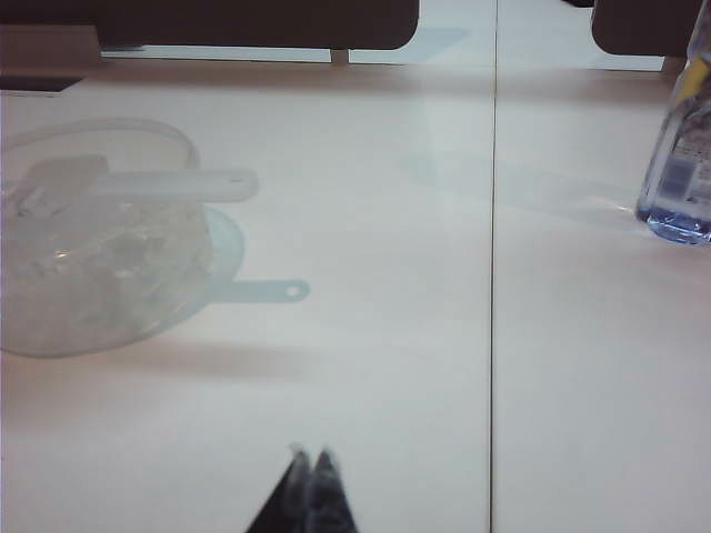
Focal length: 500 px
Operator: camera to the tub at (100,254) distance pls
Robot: 25.6 centimeters
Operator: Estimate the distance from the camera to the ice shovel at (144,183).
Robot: 27.7 centimeters
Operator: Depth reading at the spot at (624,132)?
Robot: 49.0 centimeters
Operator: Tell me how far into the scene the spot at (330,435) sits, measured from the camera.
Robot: 23.4 centimeters
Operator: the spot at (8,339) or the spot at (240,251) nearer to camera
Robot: the spot at (8,339)
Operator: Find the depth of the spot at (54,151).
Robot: 33.9 centimeters
